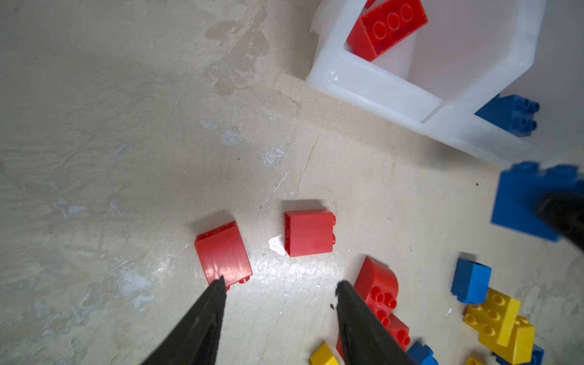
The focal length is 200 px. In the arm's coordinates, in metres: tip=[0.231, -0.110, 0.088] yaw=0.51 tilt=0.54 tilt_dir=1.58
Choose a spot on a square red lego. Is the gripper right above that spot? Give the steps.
Square red lego: at (309, 237)
Spot straight below the gripper: (254, 243)
Offset right in the picture: about 0.042 m
Offset up in the picture: about 0.005 m
Picture right, in the arm's axes = (cos(yaw), sin(yaw)) = (cos(0.51), sin(0.51)) = (0.873, 0.488)
Picture up, in the arm's axes = (-sin(yaw), cos(yaw)) = (-0.488, 0.873)
Move = offset right * picture right + offset up * picture up = 0.042 * (0.873, 0.488) + 0.005 * (-0.488, 0.873) = (0.034, 0.025) m
Goal = tip + move = (0.231, -0.110) + (0.034, 0.025) = (0.265, -0.085) m
Length of the move = sqrt(0.034^2 + 0.025^2) = 0.042 m
Lined up (within 0.02 m)? 0.042 >= 0.02, so no
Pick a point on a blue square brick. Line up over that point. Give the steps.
Blue square brick: at (471, 280)
Spot straight below the gripper: (254, 243)
Offset right in the picture: about 0.233 m
Offset up in the picture: about -0.054 m
Picture right, in the arm's axes = (cos(yaw), sin(yaw)) = (cos(0.51), sin(0.51)) = (0.873, 0.488)
Picture up, in the arm's axes = (-sin(yaw), cos(yaw)) = (-0.488, 0.873)
Move = offset right * picture right + offset up * picture up = 0.233 * (0.873, 0.488) + (-0.054) * (-0.488, 0.873) = (0.230, 0.067) m
Goal = tip + move = (0.231, -0.110) + (0.230, 0.067) = (0.461, -0.043) m
Length of the move = sqrt(0.230^2 + 0.067^2) = 0.240 m
Lined up already (within 0.02 m)? 0.240 >= 0.02, so no
